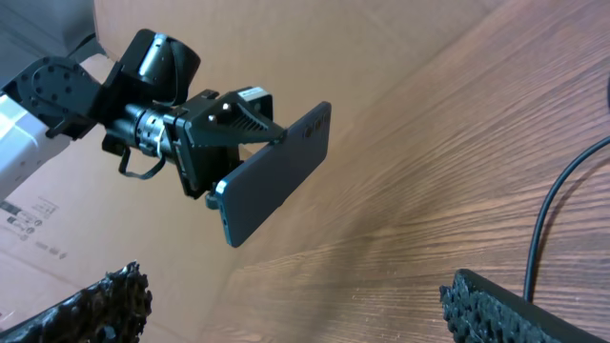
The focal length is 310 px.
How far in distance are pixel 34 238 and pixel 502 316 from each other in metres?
1.032

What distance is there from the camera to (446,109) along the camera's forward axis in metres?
0.439

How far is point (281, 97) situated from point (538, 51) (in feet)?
1.965

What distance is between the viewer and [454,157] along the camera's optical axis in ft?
1.201

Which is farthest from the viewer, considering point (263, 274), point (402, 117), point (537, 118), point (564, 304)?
point (263, 274)

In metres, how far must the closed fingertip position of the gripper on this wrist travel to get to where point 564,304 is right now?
0.205

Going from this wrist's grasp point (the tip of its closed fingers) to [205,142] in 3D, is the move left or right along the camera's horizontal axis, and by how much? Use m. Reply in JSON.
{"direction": "left", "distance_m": 0.082}

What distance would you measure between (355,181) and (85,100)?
16.22 inches

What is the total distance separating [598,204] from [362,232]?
26.7 cm

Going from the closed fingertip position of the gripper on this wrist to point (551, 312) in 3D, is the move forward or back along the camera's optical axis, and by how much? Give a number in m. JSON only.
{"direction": "forward", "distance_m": 0.106}

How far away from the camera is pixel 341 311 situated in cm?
38.3

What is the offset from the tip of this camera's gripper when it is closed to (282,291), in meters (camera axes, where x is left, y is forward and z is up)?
(0.035, 0.458, -0.182)

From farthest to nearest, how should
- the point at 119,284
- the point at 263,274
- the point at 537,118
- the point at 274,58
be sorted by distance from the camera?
the point at 274,58 > the point at 263,274 > the point at 537,118 > the point at 119,284

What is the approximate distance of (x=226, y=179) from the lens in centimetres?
24.0

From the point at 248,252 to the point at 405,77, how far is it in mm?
617

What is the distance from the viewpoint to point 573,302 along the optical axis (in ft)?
0.638

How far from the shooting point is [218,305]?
2.737 feet

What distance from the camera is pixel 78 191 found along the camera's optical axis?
2.869 ft

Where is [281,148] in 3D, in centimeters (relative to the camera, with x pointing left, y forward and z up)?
(1.8, 27.9, 2.0)

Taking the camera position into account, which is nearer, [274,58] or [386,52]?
[386,52]

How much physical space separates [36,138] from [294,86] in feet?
1.913

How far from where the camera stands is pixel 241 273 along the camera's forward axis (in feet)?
2.696

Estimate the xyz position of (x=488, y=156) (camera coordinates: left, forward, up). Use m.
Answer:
(-0.196, 0.322, 0.014)

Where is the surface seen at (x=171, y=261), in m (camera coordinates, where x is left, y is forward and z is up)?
(0.396, 0.930, -0.276)

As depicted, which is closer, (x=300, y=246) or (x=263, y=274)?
(x=300, y=246)

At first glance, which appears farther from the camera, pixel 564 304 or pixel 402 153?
pixel 402 153

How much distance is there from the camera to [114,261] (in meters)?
0.857
